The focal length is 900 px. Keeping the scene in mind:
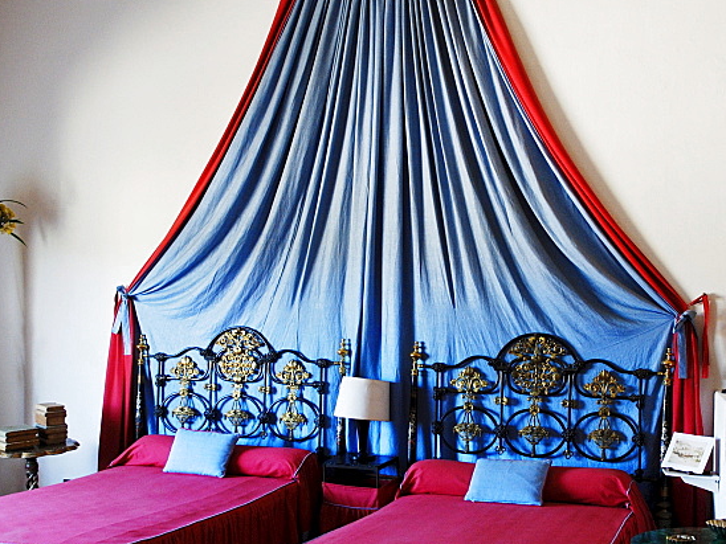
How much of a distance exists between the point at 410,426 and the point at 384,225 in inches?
43.9

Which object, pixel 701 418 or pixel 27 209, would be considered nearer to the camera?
pixel 701 418

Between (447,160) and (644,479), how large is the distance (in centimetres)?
198

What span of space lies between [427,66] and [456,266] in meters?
1.12

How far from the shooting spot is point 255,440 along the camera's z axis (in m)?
5.29

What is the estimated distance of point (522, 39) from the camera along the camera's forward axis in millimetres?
4879

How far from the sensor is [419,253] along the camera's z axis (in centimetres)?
492

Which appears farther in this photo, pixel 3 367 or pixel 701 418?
pixel 3 367

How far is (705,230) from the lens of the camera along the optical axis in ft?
14.6

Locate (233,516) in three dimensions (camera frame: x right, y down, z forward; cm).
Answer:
(-60, 115, 426)

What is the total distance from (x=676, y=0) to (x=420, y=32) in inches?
54.1

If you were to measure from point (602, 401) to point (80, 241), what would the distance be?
135 inches

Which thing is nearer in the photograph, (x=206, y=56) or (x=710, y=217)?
(x=710, y=217)

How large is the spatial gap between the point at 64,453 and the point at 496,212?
3.13 m

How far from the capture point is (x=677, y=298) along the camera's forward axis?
442 centimetres

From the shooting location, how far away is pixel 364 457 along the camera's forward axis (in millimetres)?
4893

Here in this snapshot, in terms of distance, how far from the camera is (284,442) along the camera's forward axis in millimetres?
5206

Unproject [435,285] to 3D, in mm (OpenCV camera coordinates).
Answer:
(394, 72, 4859)

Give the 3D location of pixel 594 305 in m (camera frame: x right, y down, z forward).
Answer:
(1.20, 0.17, 4.57)

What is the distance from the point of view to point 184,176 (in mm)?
5655

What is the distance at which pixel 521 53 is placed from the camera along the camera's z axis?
16.0 ft
